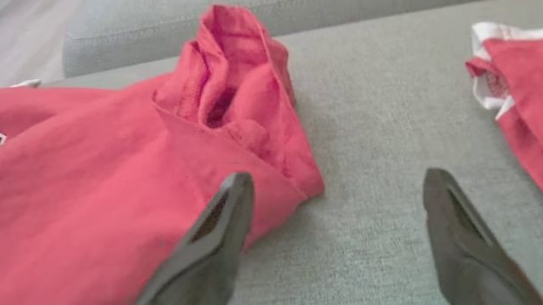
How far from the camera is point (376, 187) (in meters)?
0.18

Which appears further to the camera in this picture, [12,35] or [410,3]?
[12,35]

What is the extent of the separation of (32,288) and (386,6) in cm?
43.9

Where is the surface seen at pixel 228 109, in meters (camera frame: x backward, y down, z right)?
(-0.197, -0.019, -0.019)

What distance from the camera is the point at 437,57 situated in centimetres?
25.2

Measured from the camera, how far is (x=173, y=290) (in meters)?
0.08

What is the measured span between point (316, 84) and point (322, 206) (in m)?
0.10

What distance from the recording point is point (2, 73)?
1401 millimetres

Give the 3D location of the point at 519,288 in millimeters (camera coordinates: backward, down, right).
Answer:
(-68, 24, 42)

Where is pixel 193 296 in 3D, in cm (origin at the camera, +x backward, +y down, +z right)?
(-7.8, 2.5, -1.3)

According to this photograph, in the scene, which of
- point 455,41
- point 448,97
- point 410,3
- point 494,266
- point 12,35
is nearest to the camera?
point 494,266

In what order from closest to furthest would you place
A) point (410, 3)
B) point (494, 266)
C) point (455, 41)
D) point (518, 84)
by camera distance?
point (494, 266) → point (518, 84) → point (455, 41) → point (410, 3)

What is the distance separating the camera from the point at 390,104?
0.22 meters

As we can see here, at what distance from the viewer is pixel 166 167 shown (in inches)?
7.41

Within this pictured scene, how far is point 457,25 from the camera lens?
0.938 ft

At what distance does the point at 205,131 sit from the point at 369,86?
11.5 centimetres

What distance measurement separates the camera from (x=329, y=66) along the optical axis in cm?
27.2

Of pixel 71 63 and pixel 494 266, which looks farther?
pixel 71 63

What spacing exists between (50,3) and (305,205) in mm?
2017

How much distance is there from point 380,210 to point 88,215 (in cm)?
11.6

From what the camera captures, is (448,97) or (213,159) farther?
(448,97)

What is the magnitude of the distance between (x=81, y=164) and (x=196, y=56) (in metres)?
0.08

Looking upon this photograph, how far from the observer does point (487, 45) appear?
180 millimetres
